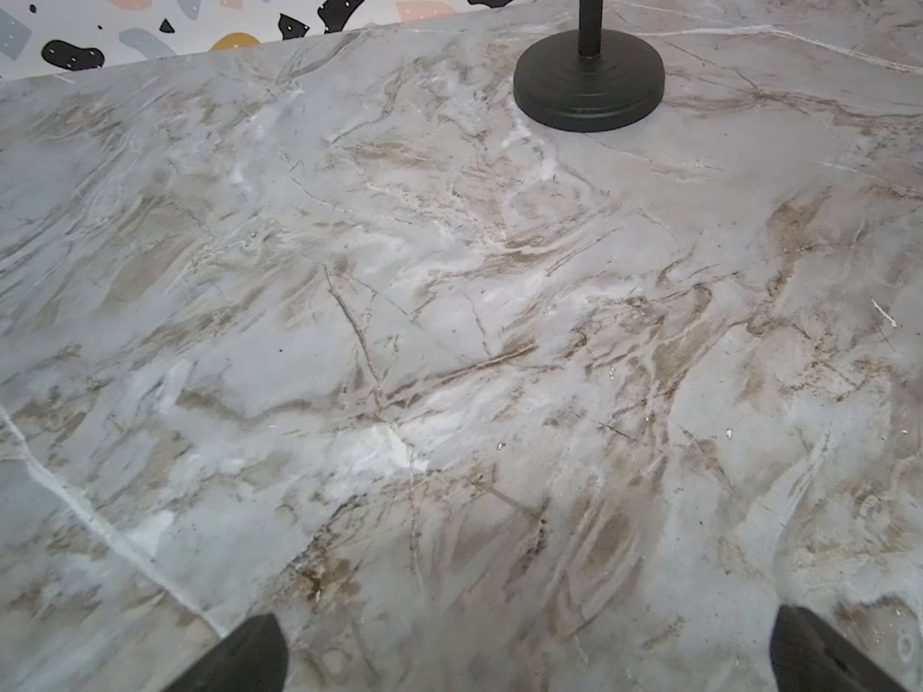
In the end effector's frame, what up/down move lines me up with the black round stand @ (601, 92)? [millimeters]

Up: 92 millimeters

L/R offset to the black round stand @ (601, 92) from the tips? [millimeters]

Right: 54 millimeters

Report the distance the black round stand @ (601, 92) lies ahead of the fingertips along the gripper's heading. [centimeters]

33.3 centimeters

